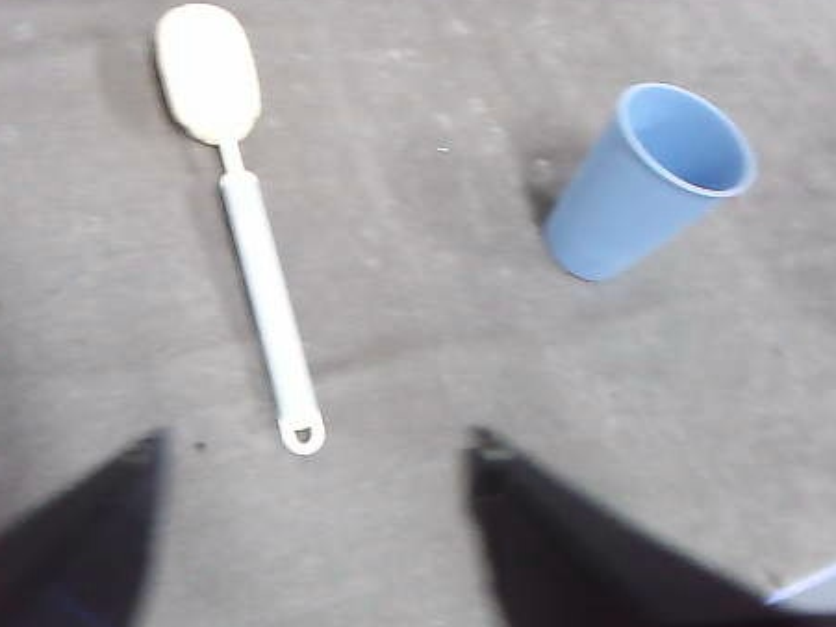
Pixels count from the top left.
1. Could you tell me how far to the left or right the cup brush at [238, 208] is from the fingers?
The lateral move that lines the hand up with the cup brush at [238, 208] is 4.4cm to the left.
2. Would the gripper still be short of the cup brush at [238, 208] after advancing 20cm in the direction it points?
Yes
